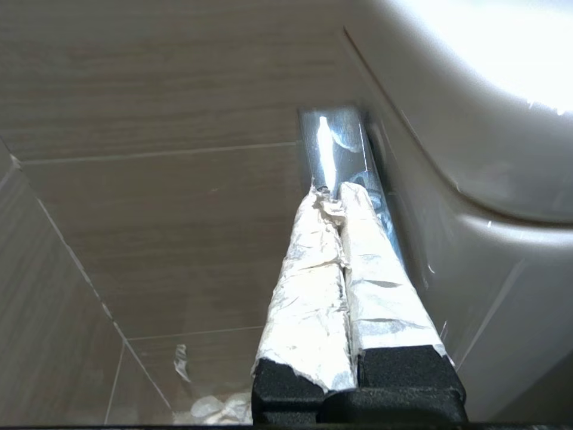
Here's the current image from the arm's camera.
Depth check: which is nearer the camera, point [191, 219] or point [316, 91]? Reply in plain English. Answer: Of point [191, 219] and point [316, 91], the shallower in depth is point [316, 91].
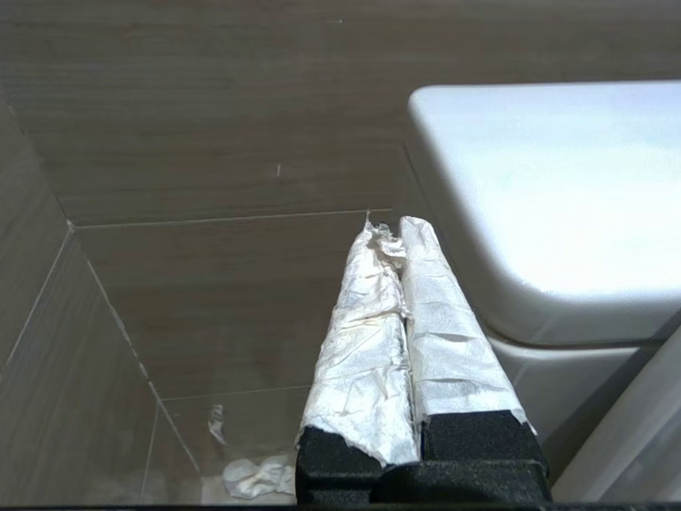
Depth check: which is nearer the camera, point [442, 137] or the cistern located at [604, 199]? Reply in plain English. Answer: Of point [442, 137] and the cistern located at [604, 199], the shallower in depth is the cistern located at [604, 199].
